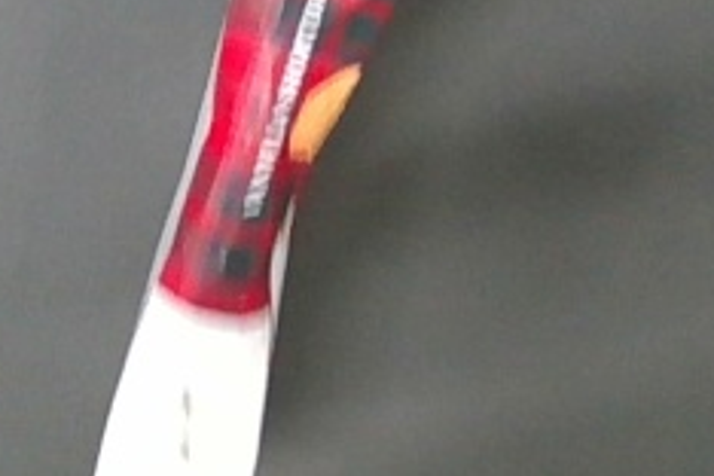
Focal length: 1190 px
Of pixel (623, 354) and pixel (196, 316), pixel (196, 316) is higher.
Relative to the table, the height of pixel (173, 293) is 0.093 metres.
